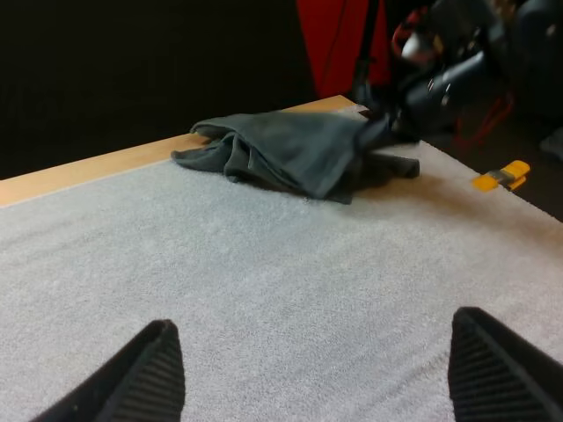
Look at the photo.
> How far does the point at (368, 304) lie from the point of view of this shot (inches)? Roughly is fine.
22 in
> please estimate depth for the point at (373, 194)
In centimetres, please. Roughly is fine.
72 cm
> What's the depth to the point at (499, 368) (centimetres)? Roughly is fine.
9 cm
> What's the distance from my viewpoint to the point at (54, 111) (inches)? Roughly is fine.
42 in
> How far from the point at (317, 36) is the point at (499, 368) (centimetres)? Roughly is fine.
138 cm
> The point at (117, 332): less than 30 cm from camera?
No
